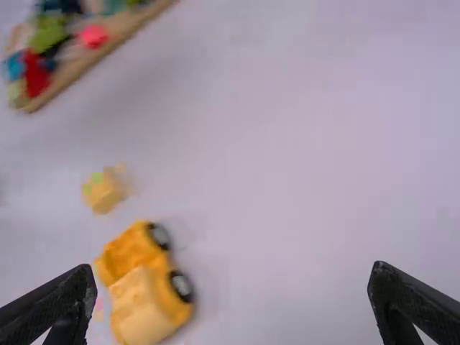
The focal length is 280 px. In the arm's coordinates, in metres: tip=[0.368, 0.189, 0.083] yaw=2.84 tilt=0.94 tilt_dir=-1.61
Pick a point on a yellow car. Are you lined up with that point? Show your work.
Yellow car: pixel (152, 298)
Spot straight below the gripper: (291, 293)
Gap right in the image ~ -0.090 m
Gap up in the image ~ -0.003 m
Image right, in the arm's axes = (cos(yaw), sin(yaw)) = (cos(2.84), sin(2.84)) = (-0.955, 0.297)
Image up, in the arm's axes = (-sin(yaw), cos(yaw)) = (-0.297, -0.955)
Move = gap right * image right + gap up * image up = -0.090 * (-0.955, 0.297) + (-0.003) * (-0.297, -0.955) = (0.087, -0.024) m
Goal = tip + move = (0.368, 0.189) + (0.087, -0.024) = (0.455, 0.165) m
Length of the move = sqrt(0.087**2 + (-0.024)**2) = 0.090 m
Lined up (within 0.02 m)? 0.090 >= 0.02, so no
